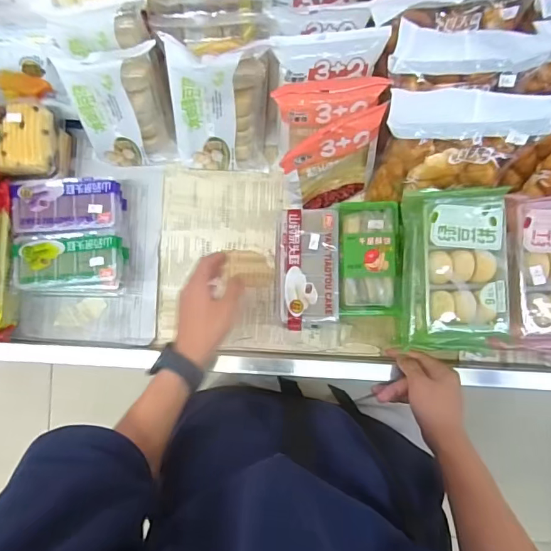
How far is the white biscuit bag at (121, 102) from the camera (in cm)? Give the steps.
Edge pixels: (105, 52), (123, 166)
Real span ≈ 16.6 cm
Span in the image = √((123 - 105)² + (166 - 52)²) = 115 px
Focal length ≈ 430 px
Distance = focal length × real span / span in the image = 430 × 16.6 / 115 = 62.1 cm
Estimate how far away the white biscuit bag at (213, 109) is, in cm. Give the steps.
Edge pixels: (159, 32), (263, 165)
Real span ≈ 23.7 cm
Span in the image = √((263 - 159)² + (165 - 32)²) = 169 px
Distance = focal length × real span / span in the image = 430 × 23.7 / 169 = 60.3 cm
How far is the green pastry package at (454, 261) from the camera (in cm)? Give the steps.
Edge pixels: (455, 190), (455, 353)
Real span ≈ 19.8 cm
Span in the image = 353 - 190 = 163 px
Distance = focal length × real span / span in the image = 430 × 19.8 / 163 = 52.2 cm
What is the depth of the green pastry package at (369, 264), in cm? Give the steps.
Edge pixels: (370, 202), (370, 313)
Real span ≈ 15.5 cm
Span in the image = 313 - 202 = 111 px
Distance = focal length × real span / span in the image = 430 × 15.5 / 111 = 60.0 cm
